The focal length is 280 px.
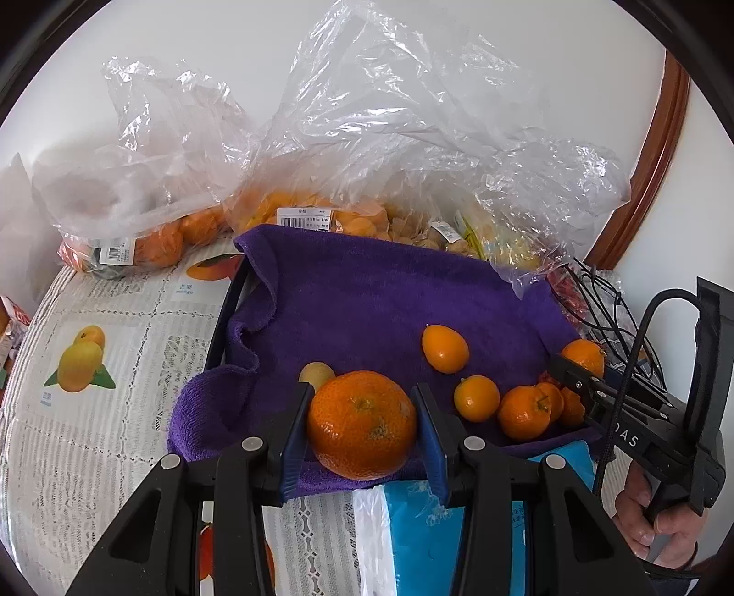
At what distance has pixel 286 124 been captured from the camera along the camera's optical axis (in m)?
0.131

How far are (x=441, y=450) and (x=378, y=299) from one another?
0.190 metres

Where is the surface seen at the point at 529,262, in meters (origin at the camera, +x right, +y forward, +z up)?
(0.152, 0.220, 0.051)

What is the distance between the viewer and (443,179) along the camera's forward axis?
22.9 cm

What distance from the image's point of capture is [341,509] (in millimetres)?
138

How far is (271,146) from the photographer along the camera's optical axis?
14.0 centimetres

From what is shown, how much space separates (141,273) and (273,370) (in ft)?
0.581

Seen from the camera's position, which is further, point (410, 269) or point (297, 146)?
point (410, 269)

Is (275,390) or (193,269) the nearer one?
(275,390)

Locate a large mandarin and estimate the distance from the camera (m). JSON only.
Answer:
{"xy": [363, 424], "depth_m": 0.088}

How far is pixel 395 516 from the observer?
0.095 m

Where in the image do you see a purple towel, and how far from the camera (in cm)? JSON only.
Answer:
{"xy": [367, 298], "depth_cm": 25.3}

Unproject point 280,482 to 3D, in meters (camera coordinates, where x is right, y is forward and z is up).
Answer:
(-0.022, 0.065, -0.045)

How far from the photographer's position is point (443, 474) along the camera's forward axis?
6.9cm

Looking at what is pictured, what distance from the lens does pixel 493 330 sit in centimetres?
26.7

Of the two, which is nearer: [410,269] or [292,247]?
[292,247]

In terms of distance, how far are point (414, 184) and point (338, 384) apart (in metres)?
0.211

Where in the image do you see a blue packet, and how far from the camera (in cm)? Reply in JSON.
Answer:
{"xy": [455, 527], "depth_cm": 9.1}

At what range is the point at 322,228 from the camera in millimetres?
260

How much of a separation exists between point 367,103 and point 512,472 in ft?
0.510
